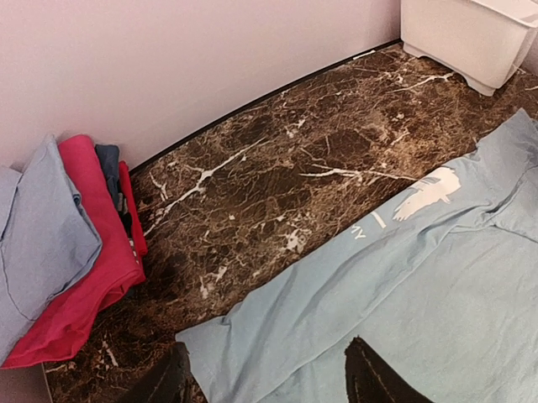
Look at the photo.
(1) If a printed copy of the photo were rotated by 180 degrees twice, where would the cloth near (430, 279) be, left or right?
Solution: right
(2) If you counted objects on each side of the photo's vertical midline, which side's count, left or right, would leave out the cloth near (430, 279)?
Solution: left
